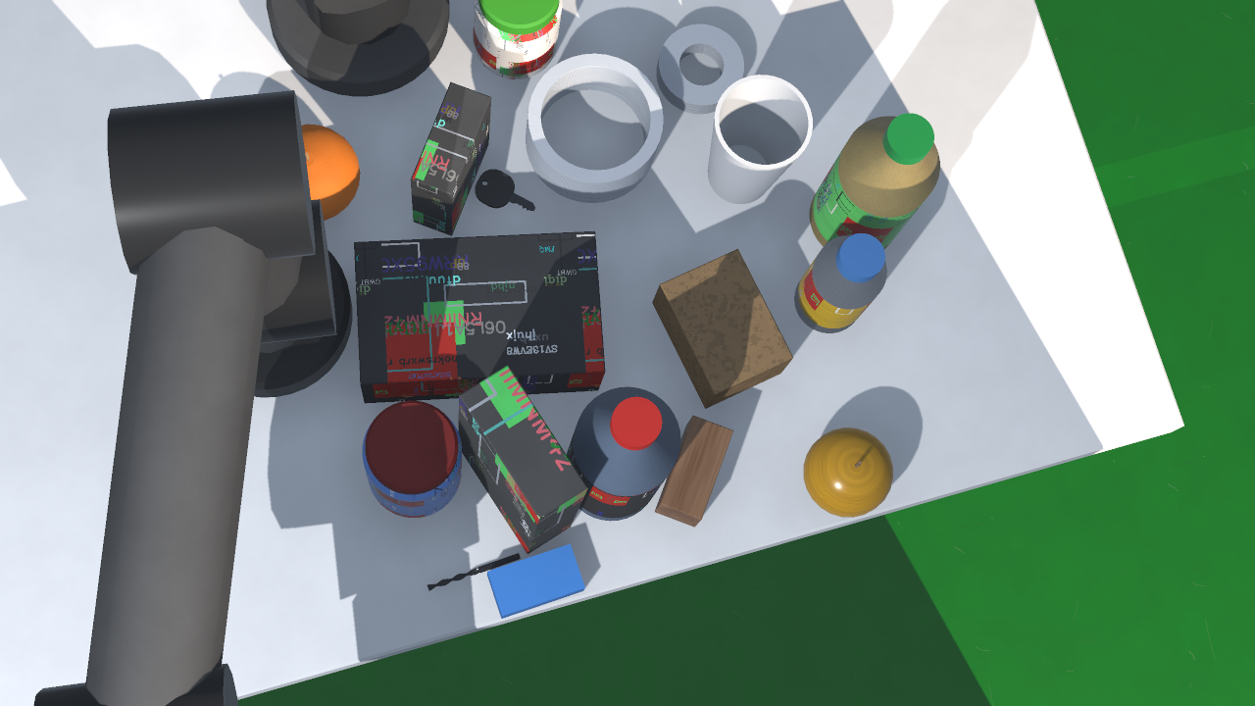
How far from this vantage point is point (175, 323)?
0.984m

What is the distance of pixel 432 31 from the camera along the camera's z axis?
135.2 cm

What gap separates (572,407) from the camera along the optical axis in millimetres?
1338

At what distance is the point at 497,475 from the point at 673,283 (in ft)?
0.640

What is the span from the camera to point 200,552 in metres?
0.984

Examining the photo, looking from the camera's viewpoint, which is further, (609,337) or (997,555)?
(997,555)

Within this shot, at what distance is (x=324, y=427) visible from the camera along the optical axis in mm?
1320

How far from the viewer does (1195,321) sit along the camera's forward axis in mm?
2046

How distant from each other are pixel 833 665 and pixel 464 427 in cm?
81.8

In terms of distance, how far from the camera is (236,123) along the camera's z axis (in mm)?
990

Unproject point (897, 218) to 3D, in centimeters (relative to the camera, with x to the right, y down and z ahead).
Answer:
(17.9, -8.9, 128.1)

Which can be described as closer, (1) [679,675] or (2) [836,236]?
(2) [836,236]

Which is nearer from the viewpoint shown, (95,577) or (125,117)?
(125,117)

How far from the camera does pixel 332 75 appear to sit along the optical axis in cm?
134.0

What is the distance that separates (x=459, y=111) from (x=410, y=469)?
24.2cm

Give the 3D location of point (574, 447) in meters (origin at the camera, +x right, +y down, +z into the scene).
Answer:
(-0.033, 0.059, 1.210)

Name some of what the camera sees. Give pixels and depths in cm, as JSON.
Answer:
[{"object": "box", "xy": [722, 328], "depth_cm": 130.5}]

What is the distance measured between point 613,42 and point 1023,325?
1.171ft
